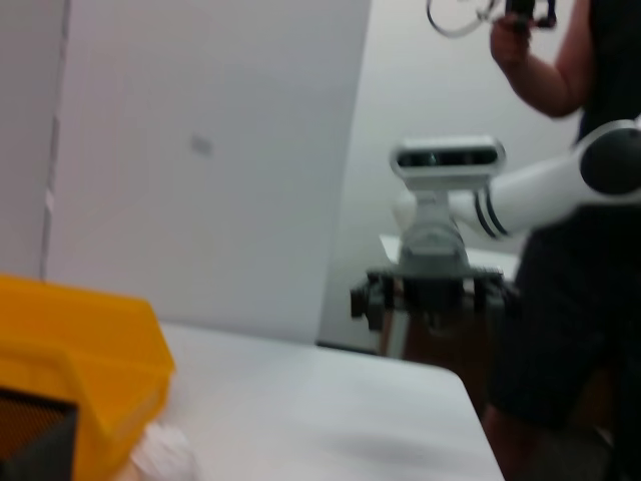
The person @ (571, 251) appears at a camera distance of 1.183 m.
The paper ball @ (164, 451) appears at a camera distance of 0.460 m.
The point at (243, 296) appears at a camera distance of 0.880 m.
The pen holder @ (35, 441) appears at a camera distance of 0.324 m.
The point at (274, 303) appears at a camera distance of 0.882 m.
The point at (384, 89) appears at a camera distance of 2.692 m.
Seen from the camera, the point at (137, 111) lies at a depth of 0.835 m.
